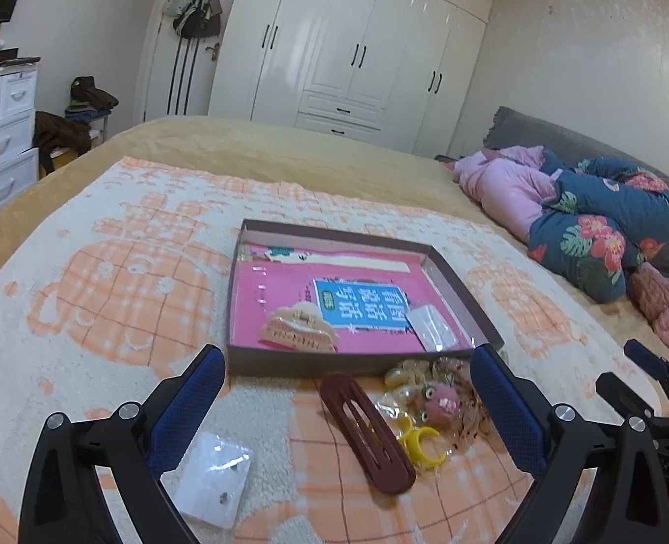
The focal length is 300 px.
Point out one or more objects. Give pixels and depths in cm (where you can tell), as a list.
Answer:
- pink round ornament (440,401): 22.9 cm
- small white packet (214,478): 15.1 cm
- small clear bag (432,329)
- orange-and-white towel (101,297): 25.3 cm
- shallow brown box (464,292): 39.6 cm
- yellow ring (422,447)

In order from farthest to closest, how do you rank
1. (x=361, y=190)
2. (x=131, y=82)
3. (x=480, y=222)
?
1. (x=131, y=82)
2. (x=480, y=222)
3. (x=361, y=190)

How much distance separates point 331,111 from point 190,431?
2.772m

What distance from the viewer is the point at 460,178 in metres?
1.329

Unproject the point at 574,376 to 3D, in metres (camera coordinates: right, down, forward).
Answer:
(0.350, 0.157, 0.320)

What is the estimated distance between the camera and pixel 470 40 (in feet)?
6.993

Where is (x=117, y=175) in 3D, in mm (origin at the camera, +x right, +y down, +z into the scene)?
(-462, -200, 496)

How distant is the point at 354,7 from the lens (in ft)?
6.114

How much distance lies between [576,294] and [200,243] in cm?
83.4

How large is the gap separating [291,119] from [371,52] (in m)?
0.957

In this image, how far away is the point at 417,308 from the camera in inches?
15.35

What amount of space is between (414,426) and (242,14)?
9.375 ft

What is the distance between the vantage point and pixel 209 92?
8.112 ft

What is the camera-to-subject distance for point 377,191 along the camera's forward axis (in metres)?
0.836

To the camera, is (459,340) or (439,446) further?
(459,340)

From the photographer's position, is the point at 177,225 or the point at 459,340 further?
the point at 177,225

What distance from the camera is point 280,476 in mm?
171

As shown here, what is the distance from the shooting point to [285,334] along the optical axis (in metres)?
0.272
